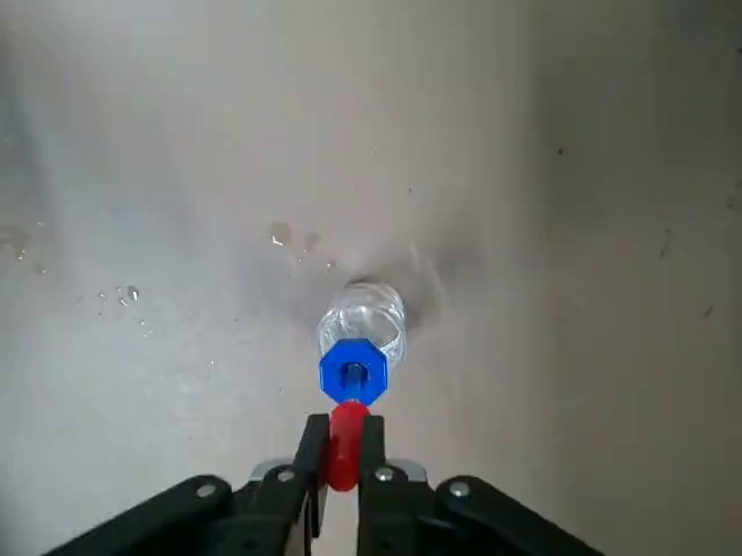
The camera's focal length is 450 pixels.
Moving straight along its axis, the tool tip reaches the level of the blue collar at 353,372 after seven centimetres.
